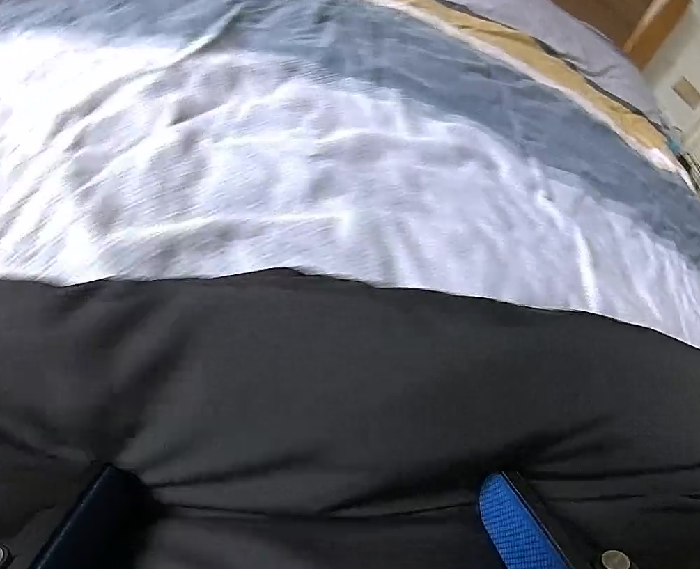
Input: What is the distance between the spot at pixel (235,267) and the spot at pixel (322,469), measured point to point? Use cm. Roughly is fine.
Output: It's about 14 centimeters.
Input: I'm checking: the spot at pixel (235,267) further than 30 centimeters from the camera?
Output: No
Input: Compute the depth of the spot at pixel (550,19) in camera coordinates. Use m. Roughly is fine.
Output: 0.85 meters, roughly.
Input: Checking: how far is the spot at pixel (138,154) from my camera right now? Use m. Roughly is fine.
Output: The spot at pixel (138,154) sits about 0.24 meters away.
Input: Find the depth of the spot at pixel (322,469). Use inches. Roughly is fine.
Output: Roughly 4 inches from the viewpoint.
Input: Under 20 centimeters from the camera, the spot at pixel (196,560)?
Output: Yes
